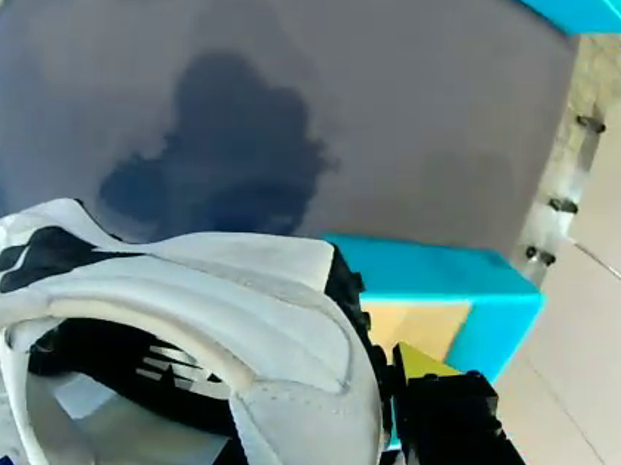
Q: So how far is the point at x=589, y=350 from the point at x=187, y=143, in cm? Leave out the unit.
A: 181.3
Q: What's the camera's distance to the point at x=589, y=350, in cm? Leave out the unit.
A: 100.2
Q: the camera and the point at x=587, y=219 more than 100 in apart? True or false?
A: False
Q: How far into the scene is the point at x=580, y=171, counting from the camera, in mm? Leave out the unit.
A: 1225
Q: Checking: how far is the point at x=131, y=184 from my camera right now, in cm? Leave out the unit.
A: 35.7
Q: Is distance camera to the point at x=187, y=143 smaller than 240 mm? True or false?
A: False
